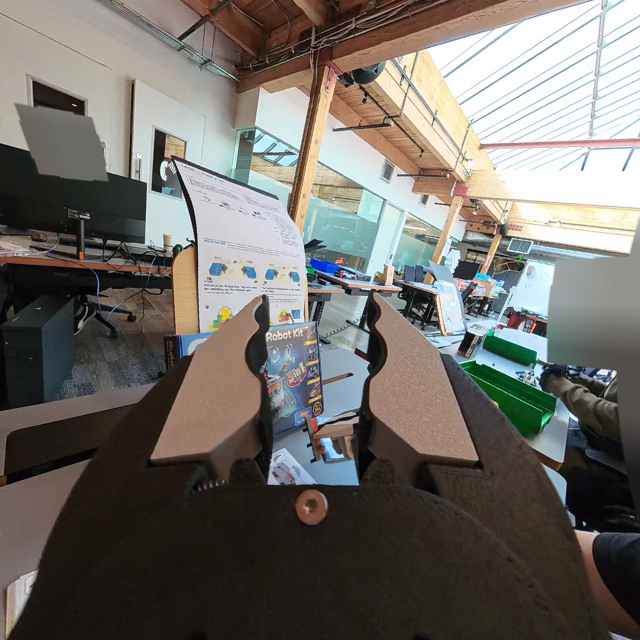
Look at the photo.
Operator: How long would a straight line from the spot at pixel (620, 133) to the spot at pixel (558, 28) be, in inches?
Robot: around 94.0 in
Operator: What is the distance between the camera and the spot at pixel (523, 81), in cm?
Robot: around 463.6 cm
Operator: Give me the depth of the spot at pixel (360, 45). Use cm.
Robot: around 256.8 cm
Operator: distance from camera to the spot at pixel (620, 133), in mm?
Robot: around 4830 mm
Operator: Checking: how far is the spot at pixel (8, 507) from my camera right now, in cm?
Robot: around 34.1 cm
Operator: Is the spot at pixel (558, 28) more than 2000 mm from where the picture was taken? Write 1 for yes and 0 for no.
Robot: 1
